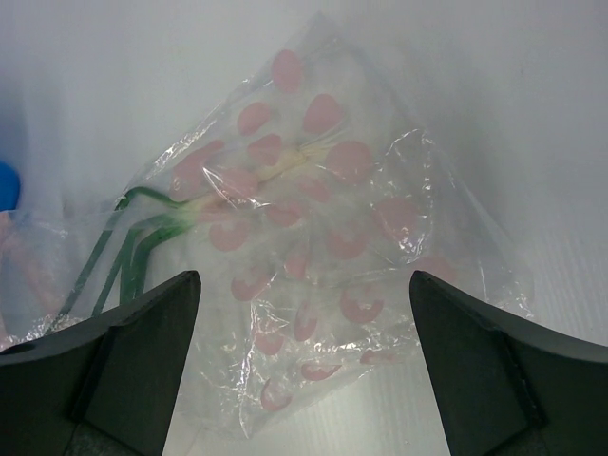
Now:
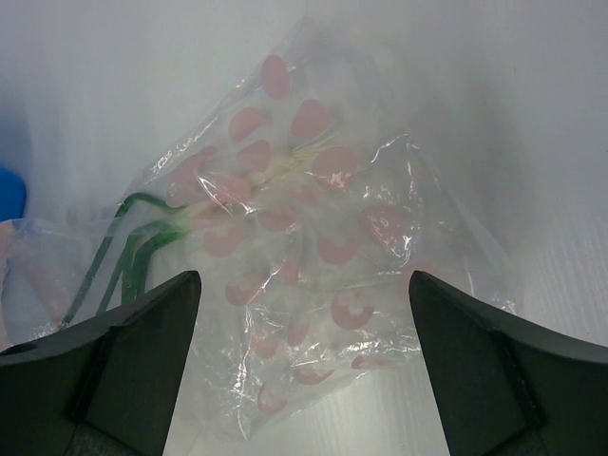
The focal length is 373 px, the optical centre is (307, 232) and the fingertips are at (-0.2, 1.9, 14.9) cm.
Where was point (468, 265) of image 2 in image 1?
[481, 260]
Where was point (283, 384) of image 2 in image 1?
[288, 380]
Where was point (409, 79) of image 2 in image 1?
[422, 76]
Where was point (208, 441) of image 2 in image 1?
[208, 440]
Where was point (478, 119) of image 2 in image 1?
[489, 116]
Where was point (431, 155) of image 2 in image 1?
[444, 150]
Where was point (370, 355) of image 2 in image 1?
[379, 350]
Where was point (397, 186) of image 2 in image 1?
[410, 181]
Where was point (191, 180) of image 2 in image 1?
[197, 175]
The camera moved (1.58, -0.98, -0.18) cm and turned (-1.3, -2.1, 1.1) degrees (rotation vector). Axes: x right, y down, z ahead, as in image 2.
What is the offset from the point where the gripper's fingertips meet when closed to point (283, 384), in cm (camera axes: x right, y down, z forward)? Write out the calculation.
In image 1: (288, 380)
Lens distortion: small
Without the rotation = (288, 380) rotated by (1.3, 2.1, -1.1) degrees = (305, 370)
Disparity in x = 305 − 283 = 22 px
Pixels from centre = 305 − 307 = -2 px
Depth = (focal length × move right − pixels from centre × move ahead) ÷ disparity = (373 × 1.58 − (-2) × (-0.18)) ÷ 22 = (589.34 − 0.36) ÷ 22 = 588.98 ÷ 22 = 26.8 cm
Right of the camera = (x − centre x) × depth ÷ focal length = (283 − 307) × 26.8 ÷ 373 = -1.7 cm
Down from the camera = (y − centre y) × depth ÷ focal length = (384 − 232) × 26.8 ÷ 373 = 10.9 cm
Offset = (right, down, depth) − fingertips = (-1.7, 10.9, 26.8) − (-0.2, 1.9, 14.9) = (-1.5, 9.0, 11.9) cm
Between the fingers? no
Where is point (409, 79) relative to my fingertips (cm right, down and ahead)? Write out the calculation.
In image 1: (422, 76)
Lens distortion: small
Without the rotation = (422, 76) rotated by (1.3, 2.1, -1.1) degrees = (435, 62)
Disparity in x = 435 − 409 = 26 px
Pixels from centre = 435 − 307 = 128 px
Depth = (focal length × move right − pixels from centre × move ahead) ÷ disparity = (373 × 1.58 − 128 × (-0.18)) ÷ 26 = (589.34 − (-23.04)) ÷ 26 = 612.38 ÷ 26 = 23.6 cm
Right of the camera = (x − centre x) × depth ÷ focal length = (409 − 307) × 23.6 ÷ 373 = 6.5 cm
Down from the camera = (y − centre y) × depth ÷ focal length = (79 − 232) × 23.6 ÷ 373 = -9.7 cm
Offset = (right, down, depth) − fingertips = (6.5, -9.7, 23.6) − (-0.2, 1.9, 14.9) = (6.7, -11.6, 8.7) cm
Between the fingers? no
